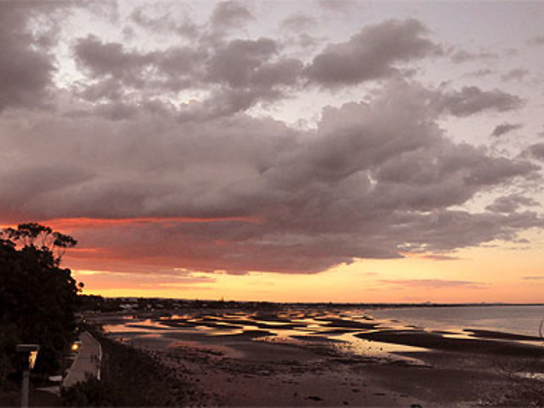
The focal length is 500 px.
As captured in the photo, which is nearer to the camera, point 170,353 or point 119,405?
point 119,405

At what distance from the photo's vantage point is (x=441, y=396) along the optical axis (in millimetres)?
33220

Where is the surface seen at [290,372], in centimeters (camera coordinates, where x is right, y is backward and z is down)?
(153, -4075, 1376)

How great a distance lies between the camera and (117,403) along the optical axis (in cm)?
2264

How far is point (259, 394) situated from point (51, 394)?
13.1 metres

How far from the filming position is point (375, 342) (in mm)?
68555

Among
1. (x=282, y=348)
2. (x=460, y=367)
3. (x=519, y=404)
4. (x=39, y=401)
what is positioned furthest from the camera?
(x=282, y=348)

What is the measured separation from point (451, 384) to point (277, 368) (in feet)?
46.2

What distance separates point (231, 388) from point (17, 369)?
13.9m

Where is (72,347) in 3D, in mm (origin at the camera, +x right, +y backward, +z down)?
(-15056, -37479, 10836)

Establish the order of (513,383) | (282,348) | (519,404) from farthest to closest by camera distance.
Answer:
(282,348) → (513,383) → (519,404)

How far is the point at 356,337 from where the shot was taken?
76.0 m

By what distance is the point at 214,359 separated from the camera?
47793 millimetres

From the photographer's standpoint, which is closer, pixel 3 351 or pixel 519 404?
pixel 3 351

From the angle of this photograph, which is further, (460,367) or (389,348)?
(389,348)

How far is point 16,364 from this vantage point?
978 inches

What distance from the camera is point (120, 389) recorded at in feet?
84.3

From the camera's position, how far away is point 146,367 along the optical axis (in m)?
39.1

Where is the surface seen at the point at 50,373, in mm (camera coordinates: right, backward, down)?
(-13333, -29771, 10173)

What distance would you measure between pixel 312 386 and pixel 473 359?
81.9 feet

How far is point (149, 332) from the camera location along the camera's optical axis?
3133 inches

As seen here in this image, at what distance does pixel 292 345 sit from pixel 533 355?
27.2 meters

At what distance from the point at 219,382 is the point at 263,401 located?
6333 millimetres
